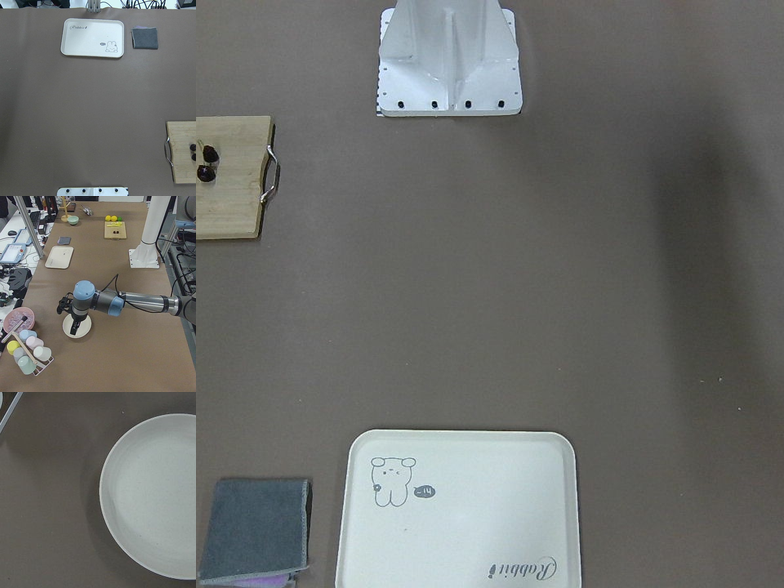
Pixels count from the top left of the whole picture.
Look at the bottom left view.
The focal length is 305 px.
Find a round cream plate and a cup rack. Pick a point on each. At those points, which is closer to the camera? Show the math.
Round cream plate: pixel (185, 495), depth ≈ 39.0 cm
Cup rack: pixel (16, 399), depth ≈ 43.4 cm
Comparison: 39.0 < 43.4
Closer: round cream plate
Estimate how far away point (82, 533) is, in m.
0.397
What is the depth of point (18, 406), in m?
0.439
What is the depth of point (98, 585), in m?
0.384
